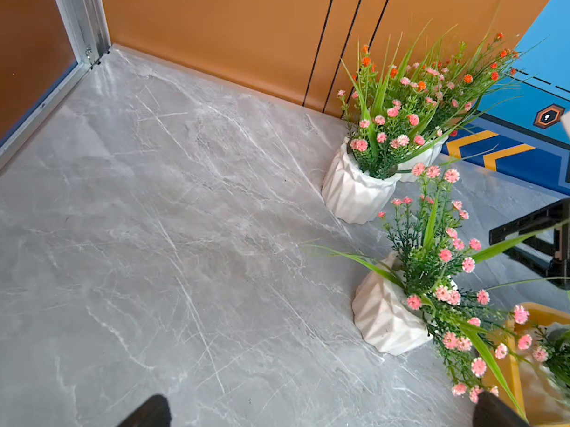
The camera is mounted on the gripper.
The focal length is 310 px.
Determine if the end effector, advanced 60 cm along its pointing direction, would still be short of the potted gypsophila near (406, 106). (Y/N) N.
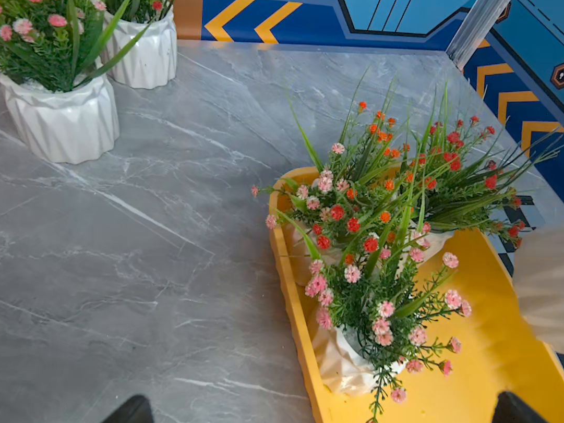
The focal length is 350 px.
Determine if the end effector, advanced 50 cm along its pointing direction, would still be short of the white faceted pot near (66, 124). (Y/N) N.
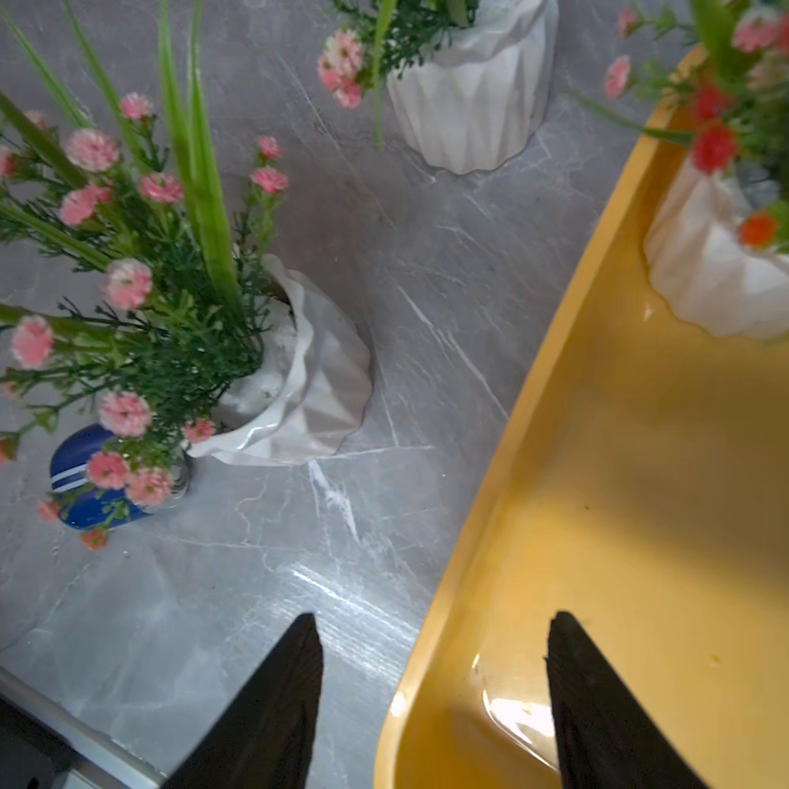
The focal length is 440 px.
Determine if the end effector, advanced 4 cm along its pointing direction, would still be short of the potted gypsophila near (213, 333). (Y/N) Y.
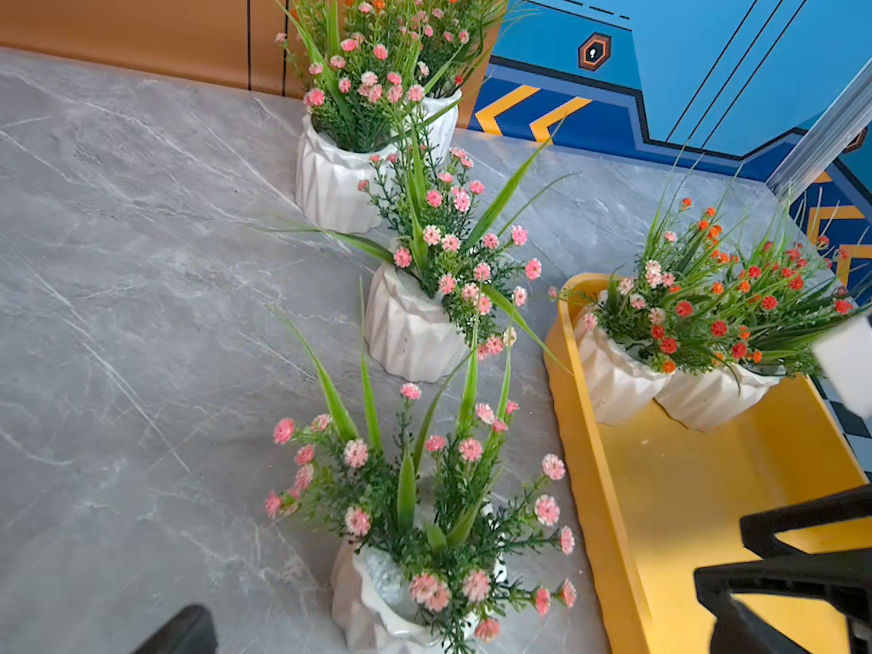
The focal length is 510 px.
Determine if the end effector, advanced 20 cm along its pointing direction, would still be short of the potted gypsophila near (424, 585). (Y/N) N.
